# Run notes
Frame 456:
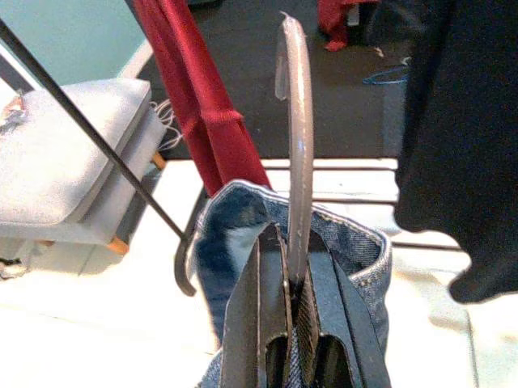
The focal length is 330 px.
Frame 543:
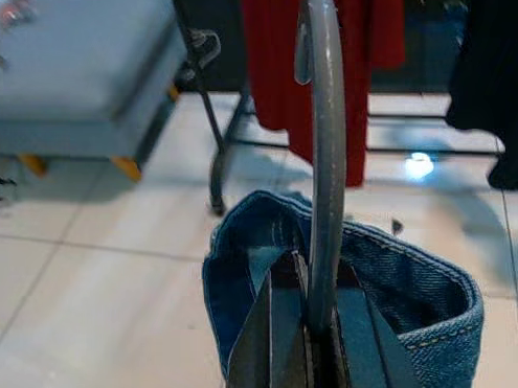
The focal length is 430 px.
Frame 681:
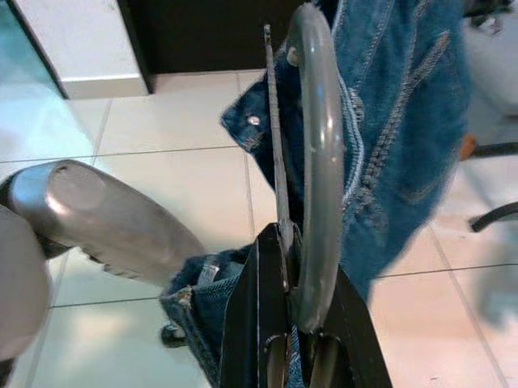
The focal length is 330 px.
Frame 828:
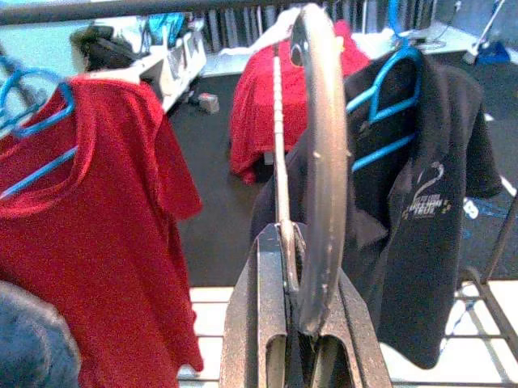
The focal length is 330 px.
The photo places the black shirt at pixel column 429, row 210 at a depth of nineteen inches.
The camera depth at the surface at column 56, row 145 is fifteen inches.
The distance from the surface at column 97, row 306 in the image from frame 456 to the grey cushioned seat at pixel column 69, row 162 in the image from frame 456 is seventeen inches.
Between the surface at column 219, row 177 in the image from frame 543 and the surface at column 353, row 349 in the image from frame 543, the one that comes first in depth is the surface at column 353, row 349 in the image from frame 543.
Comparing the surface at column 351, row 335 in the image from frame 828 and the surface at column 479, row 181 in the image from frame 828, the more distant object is the surface at column 479, row 181 in the image from frame 828.
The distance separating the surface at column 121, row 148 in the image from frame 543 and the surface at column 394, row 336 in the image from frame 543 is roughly forty-one inches.
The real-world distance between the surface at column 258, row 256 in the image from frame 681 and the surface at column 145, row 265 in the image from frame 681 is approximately thirteen inches.
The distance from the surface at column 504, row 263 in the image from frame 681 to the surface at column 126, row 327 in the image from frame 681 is forty inches.
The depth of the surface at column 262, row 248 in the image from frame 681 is three inches.
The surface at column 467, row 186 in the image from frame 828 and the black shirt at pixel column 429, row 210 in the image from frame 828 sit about four inches from each other.
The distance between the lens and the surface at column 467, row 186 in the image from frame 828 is twenty-one inches.
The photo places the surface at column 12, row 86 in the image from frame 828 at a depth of thirteen inches.
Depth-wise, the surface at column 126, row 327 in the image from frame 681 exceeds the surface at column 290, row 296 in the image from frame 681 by thirty inches.
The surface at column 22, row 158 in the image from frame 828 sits fourteen inches from the camera.
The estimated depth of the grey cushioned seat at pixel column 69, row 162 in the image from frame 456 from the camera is thirty-two inches.
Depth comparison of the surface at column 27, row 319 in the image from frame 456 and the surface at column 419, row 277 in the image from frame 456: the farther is the surface at column 27, row 319 in the image from frame 456.
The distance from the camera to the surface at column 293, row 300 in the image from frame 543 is three inches.
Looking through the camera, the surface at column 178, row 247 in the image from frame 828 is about twenty-three inches away.
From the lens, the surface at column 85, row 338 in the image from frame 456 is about thirty-six inches away.
